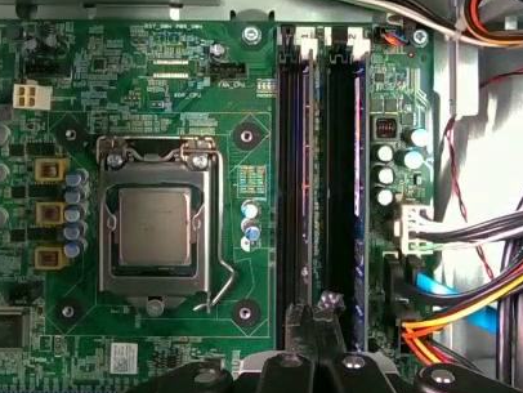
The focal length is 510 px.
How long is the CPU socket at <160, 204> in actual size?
About 2.9 inches.
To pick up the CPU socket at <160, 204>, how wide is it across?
About 1.8 inches.
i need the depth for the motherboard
About 8.4 inches.
